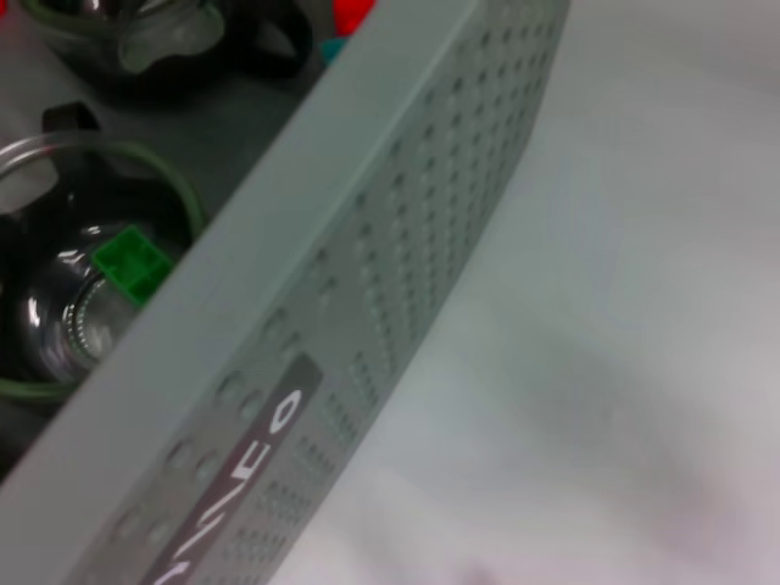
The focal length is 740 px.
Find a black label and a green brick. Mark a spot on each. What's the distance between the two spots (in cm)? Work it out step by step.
Black label: at (232, 480), depth ≈ 11.3 cm
Green brick: at (132, 262), depth ≈ 22.2 cm
Difference across the image ≈ 6.4 cm
Depth difference = 22.2 − 11.3 = 10.9 cm
Distance = √(difference across the image² + depth difference²) = √(6.4² + 10.9²) = 12.6 cm
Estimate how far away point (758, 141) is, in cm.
24.6
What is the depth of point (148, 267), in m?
0.22
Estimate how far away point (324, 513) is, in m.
0.21
